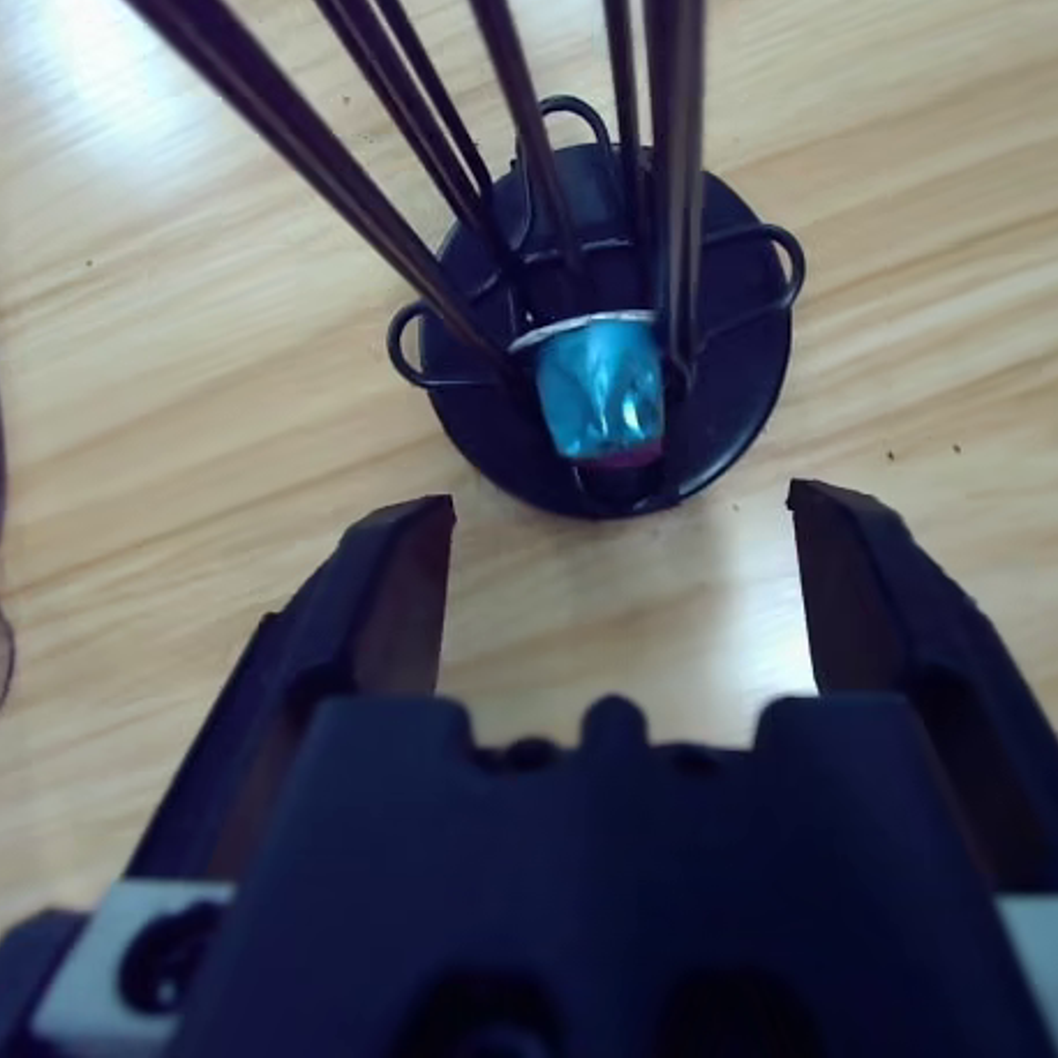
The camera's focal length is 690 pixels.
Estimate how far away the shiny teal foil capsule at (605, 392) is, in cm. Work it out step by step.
Physical size ≈ 2.6 cm
Opposite edges: (543, 408), (662, 378)
Apparent size = √((662 - 543)² + (408 - 378)²) = 123 px
Depth = focal length · physical size / apparent size = 690 · 2.6 / 123 = 14.6 cm
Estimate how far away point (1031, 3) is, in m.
0.205
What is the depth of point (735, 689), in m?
0.207
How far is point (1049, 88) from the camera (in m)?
0.204
